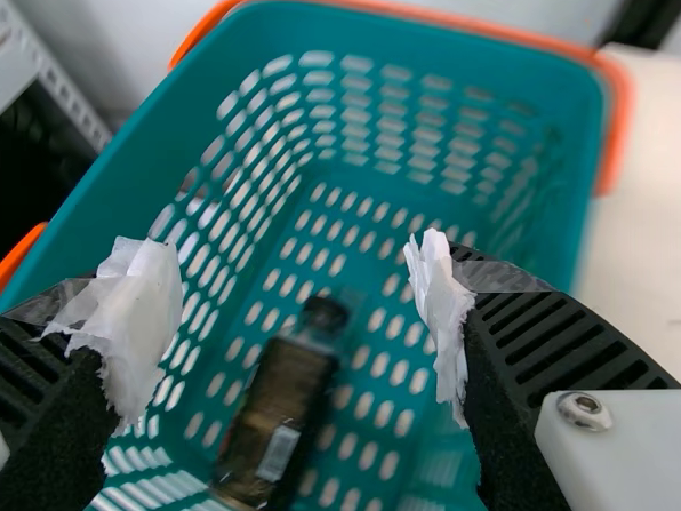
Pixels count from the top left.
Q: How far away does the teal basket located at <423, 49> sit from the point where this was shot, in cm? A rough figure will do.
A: 30
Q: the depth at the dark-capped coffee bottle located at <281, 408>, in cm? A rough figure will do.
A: 32
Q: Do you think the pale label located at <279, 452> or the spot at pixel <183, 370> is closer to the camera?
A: pale label located at <279, 452>
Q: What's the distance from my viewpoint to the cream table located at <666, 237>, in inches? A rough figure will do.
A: 10
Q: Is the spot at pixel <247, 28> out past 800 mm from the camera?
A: no
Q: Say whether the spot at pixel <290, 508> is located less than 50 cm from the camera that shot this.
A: yes
